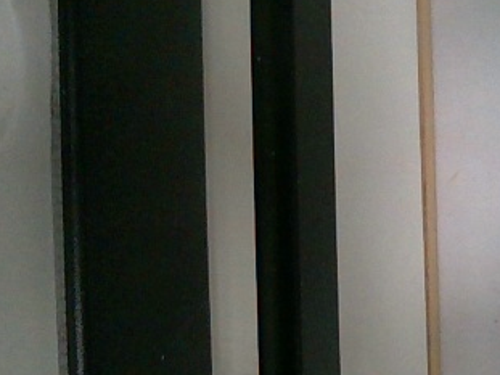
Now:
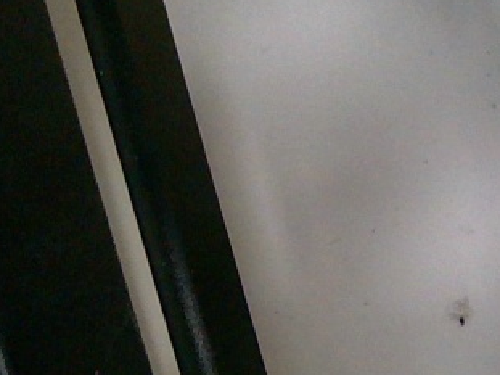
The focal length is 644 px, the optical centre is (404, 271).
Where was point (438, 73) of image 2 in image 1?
out of view
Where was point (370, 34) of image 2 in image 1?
out of view
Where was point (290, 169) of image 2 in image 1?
out of view
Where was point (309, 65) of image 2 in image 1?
out of view
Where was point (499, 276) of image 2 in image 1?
out of view
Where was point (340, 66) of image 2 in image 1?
out of view
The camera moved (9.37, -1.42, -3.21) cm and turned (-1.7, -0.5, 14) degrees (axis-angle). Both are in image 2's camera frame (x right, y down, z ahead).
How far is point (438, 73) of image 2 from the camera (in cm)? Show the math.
Match in image 1: out of view, so can't triangulate
Estimated depth ~ 23.6 cm
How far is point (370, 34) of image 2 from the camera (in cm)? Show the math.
Match in image 1: out of view, so can't triangulate
Estimated depth ~ 24.3 cm
